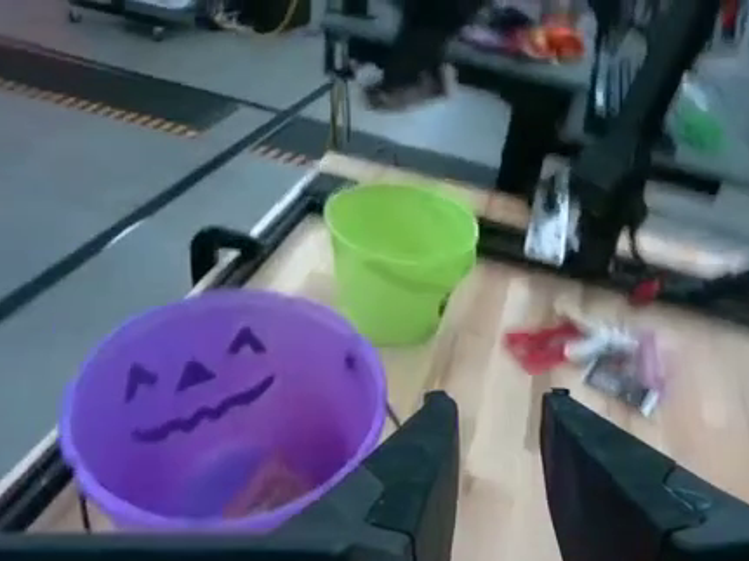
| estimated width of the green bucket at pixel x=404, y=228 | 13 cm |
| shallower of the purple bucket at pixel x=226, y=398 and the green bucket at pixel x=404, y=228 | The purple bucket |
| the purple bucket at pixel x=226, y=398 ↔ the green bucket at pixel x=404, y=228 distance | 27 cm |
